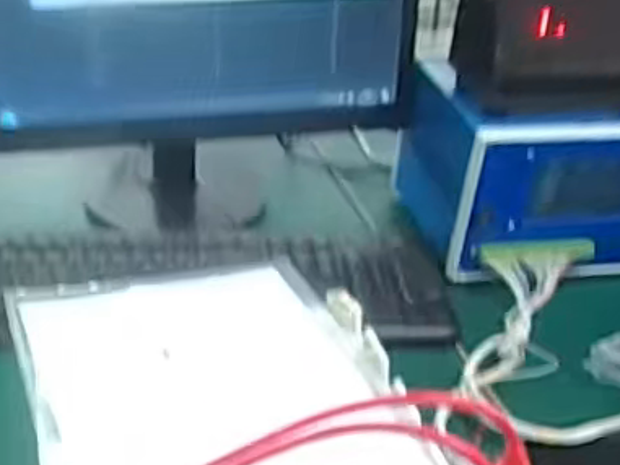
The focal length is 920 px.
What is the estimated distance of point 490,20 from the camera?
762mm

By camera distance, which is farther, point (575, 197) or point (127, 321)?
point (575, 197)

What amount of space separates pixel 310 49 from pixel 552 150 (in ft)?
0.77

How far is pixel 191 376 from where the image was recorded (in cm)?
43.3

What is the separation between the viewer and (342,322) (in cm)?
49.9

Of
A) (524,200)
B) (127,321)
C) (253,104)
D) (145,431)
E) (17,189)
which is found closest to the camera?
(145,431)

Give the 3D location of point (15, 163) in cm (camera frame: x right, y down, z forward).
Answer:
(-31.2, -7.5, 95.3)

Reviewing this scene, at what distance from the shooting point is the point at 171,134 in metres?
0.87

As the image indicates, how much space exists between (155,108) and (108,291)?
1.240 ft

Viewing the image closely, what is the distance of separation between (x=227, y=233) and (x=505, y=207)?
23.6 cm

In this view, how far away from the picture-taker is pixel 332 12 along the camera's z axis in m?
0.84

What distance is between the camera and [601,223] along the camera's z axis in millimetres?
808

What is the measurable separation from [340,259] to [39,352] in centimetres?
39.3

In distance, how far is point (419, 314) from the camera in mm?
751

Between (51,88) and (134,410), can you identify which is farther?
(51,88)

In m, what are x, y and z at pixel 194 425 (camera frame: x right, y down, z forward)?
(-0.052, 0.087, 0.407)

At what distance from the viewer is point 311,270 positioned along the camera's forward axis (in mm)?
788

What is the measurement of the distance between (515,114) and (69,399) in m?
0.49

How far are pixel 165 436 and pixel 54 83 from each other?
484 mm

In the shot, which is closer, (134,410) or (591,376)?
(134,410)

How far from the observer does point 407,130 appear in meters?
0.90

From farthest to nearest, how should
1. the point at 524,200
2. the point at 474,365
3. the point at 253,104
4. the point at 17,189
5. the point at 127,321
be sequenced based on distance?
the point at 17,189 → the point at 253,104 → the point at 524,200 → the point at 474,365 → the point at 127,321

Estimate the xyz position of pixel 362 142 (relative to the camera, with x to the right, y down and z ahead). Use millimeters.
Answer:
(54, -97, 1023)
